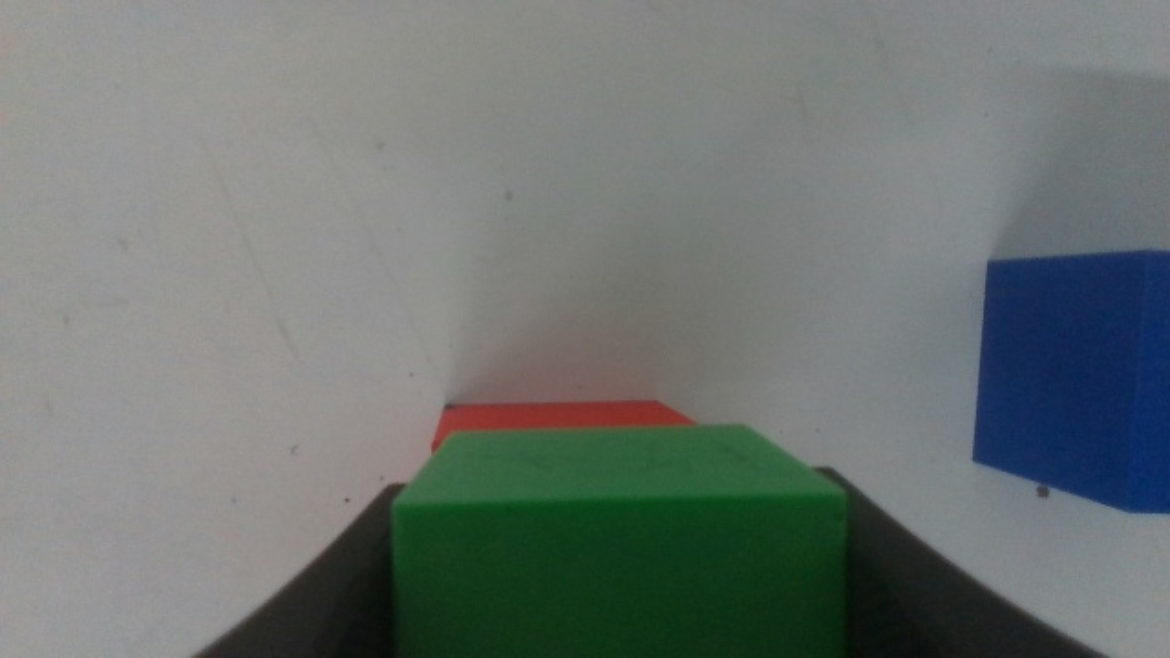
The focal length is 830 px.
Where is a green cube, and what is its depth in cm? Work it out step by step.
Location: (618, 538)
Endpoints: (392, 541), (847, 541)
Apparent span = 847 - 392 = 455 px
Physical span ~ 5.1 cm
Distance from the camera = focal length * physical span / apparent span = 830 * 5.1 / 455 = 9.3 cm
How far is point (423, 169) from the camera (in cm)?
18.1
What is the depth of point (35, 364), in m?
0.173
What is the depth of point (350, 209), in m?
0.180
